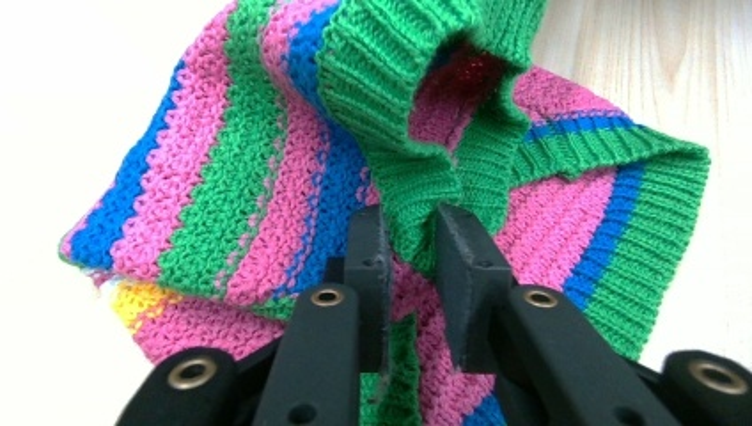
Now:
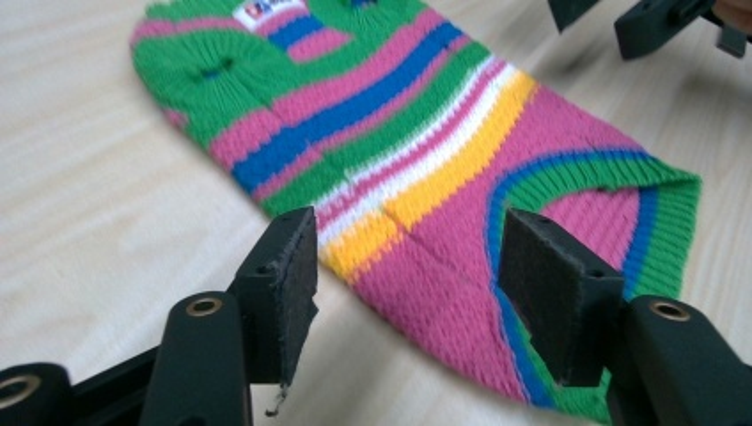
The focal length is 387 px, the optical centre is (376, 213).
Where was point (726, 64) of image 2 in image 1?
out of view
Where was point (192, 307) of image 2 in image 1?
on the gripper
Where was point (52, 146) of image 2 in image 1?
out of view
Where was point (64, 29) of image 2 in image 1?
out of view
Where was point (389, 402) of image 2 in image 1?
out of view
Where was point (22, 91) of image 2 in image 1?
out of view
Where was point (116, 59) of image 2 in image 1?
out of view
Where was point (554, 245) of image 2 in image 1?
on the gripper
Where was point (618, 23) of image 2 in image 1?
out of view
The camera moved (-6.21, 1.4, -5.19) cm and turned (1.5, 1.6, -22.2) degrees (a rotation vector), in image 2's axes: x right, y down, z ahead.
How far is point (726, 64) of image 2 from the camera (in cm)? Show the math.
Match in image 1: out of view, so can't triangulate
Depth by eye ~ 29.2 cm
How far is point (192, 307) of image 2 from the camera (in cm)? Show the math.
Match in image 1: it moves with the camera, so can't triangulate
Depth by eye ~ 6.6 cm
